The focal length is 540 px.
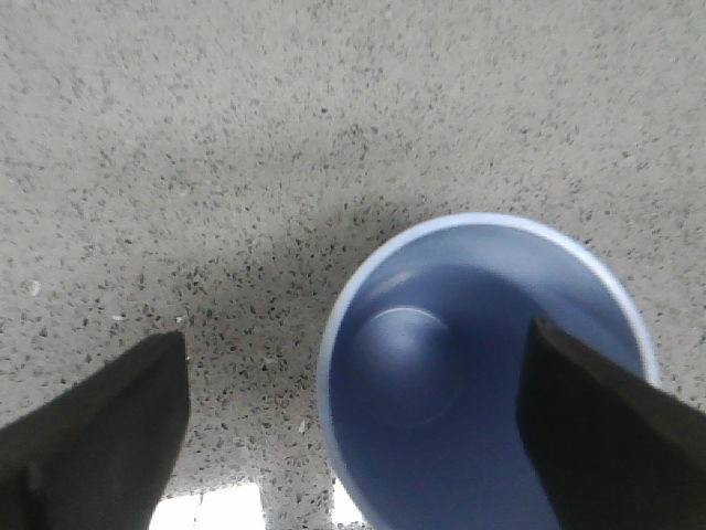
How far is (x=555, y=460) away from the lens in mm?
94

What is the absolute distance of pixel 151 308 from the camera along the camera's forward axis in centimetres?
21.9

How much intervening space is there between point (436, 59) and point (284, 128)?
3.14 inches

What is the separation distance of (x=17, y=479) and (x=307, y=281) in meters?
0.17

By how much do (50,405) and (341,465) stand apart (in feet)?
0.19

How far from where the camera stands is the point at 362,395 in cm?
22.0

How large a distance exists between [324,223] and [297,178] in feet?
0.08

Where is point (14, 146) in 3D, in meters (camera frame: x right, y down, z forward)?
(-0.141, -0.039, 0.227)

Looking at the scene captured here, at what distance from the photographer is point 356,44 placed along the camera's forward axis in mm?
252

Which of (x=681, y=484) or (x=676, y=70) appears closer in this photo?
(x=681, y=484)

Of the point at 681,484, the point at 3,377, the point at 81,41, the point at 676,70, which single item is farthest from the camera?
the point at 676,70

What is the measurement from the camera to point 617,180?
252mm

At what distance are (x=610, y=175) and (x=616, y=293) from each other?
14.1 cm

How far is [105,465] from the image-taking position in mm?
76

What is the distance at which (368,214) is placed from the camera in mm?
236

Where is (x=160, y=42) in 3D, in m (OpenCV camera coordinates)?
(-0.086, -0.088, 0.243)

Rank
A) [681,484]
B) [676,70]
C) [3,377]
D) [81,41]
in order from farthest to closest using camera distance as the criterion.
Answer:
[676,70], [81,41], [3,377], [681,484]

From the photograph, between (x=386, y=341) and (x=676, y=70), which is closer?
(x=386, y=341)

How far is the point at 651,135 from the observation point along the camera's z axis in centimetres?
25.8

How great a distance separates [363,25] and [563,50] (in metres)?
0.10

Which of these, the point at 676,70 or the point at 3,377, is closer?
the point at 3,377

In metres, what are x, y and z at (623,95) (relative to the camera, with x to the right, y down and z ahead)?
(0.129, -0.069, 0.261)

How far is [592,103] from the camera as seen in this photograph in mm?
259
